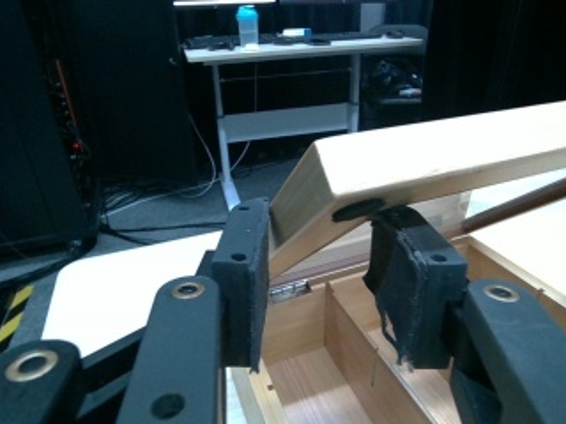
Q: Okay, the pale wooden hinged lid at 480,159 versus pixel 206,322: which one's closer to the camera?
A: Pixel 206,322
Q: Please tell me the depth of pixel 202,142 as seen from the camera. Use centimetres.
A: 200.9 cm
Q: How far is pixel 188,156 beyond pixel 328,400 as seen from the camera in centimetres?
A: 158.3 cm
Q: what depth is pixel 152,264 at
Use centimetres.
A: 44.9 cm
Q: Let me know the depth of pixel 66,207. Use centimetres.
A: 148.1 cm
